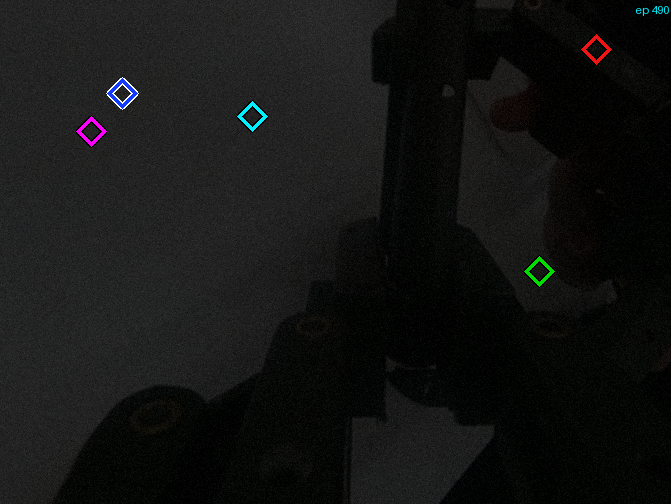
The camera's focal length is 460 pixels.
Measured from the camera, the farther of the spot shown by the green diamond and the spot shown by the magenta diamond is the spot shown by the green diamond.
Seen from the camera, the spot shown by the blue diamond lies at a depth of 23 cm.
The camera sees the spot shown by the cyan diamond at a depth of 25 cm.
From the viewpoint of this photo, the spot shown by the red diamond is 13 cm away.
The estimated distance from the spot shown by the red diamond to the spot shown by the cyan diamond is 17 cm.
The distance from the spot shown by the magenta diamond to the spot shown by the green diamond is 30 cm.
